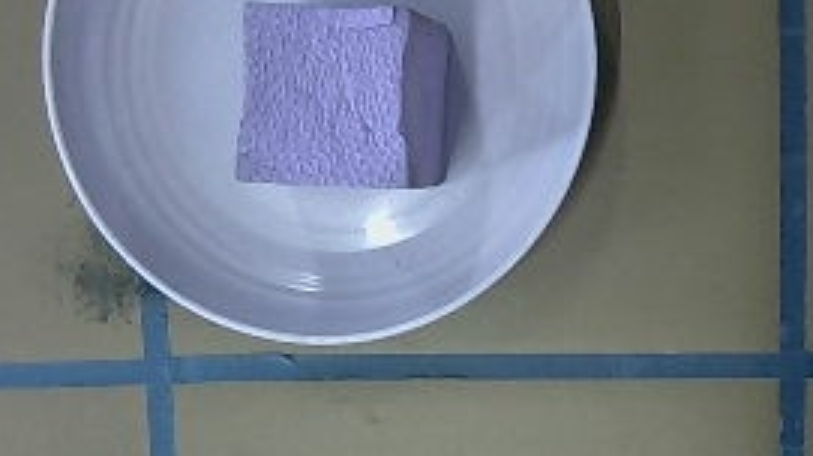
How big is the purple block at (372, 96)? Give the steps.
Real size ≈ 6.7 cm
Edges: (247, 92), (445, 99)
Apparent size = √((445 − 247)² + (99 − 92)²) = 198 px
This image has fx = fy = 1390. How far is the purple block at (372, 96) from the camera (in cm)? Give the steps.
Depth = focal length × real size / apparent size = 1390 × 6.7 / 198 = 47.0 cm
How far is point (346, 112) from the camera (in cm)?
45.7
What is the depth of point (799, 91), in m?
0.507
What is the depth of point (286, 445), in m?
0.533
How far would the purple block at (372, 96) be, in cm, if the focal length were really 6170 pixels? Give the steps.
Depth = focal length × real size / apparent size = 6170 × 6.7 / 198 = 208.8 cm
